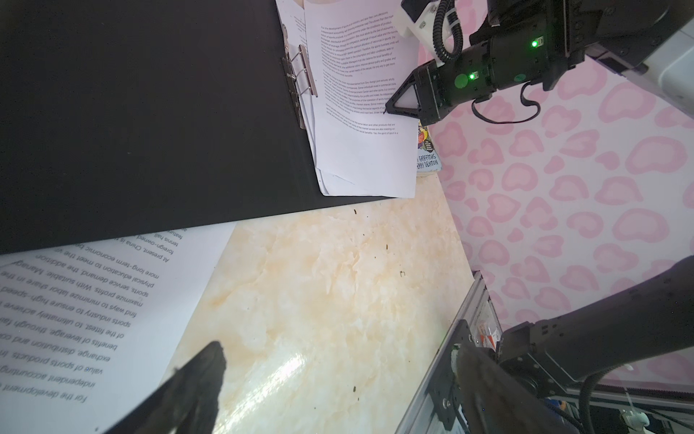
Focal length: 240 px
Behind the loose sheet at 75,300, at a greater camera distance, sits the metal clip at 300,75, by 19cm.
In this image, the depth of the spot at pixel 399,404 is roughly 32cm.
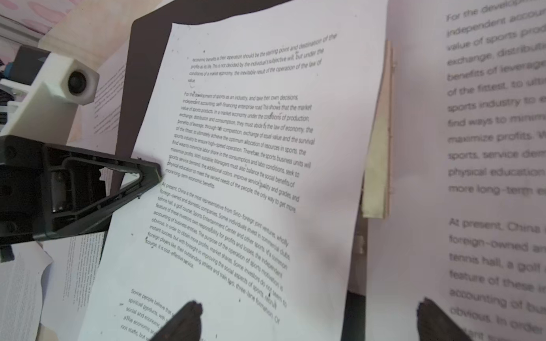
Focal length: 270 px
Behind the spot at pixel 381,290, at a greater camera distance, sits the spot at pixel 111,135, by 20cm.
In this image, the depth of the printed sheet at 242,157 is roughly 18cm.
